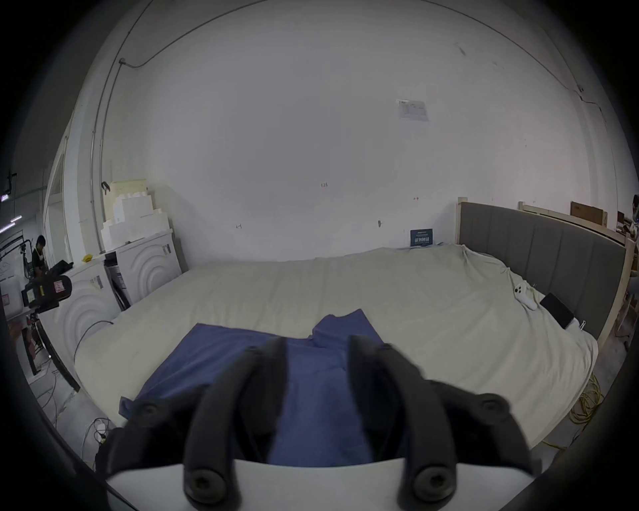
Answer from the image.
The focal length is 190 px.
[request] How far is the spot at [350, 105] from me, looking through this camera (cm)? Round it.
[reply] 99 cm
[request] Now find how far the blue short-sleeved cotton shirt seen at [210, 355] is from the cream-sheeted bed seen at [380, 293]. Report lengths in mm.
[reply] 617 mm
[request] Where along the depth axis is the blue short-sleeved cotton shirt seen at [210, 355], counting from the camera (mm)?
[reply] 435 mm
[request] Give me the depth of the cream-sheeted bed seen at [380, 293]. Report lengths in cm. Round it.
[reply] 69 cm
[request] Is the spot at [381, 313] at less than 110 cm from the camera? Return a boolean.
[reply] true
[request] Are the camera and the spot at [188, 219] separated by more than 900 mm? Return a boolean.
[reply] true
